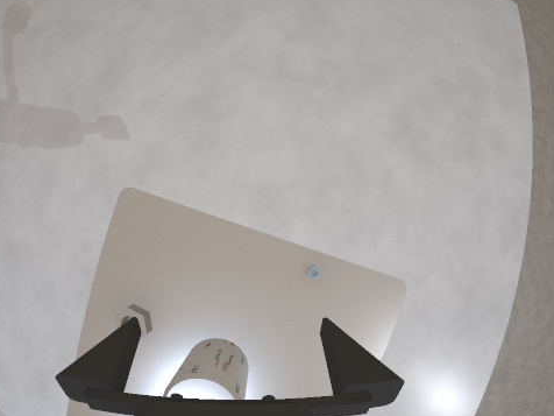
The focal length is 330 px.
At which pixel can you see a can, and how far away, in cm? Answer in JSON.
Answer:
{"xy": [212, 372], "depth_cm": 25.3}

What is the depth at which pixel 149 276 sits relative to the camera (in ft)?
1.169

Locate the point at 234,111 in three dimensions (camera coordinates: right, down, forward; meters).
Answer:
(-0.050, -0.116, 0.379)

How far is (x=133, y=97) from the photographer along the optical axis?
0.376 m

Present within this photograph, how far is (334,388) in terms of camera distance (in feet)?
0.411

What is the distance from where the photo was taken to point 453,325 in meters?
0.366

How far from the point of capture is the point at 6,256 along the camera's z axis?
348 mm

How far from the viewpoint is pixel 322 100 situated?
0.384 meters

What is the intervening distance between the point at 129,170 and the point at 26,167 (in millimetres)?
173

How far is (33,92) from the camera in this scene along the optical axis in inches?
14.63

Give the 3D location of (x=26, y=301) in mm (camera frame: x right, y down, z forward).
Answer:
(-346, 126, 344)

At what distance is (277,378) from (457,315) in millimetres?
245

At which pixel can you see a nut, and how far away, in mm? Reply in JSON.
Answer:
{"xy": [313, 275], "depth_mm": 364}

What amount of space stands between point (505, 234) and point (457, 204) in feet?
0.312

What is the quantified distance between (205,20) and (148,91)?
0.128 meters

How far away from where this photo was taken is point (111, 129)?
37.1 centimetres
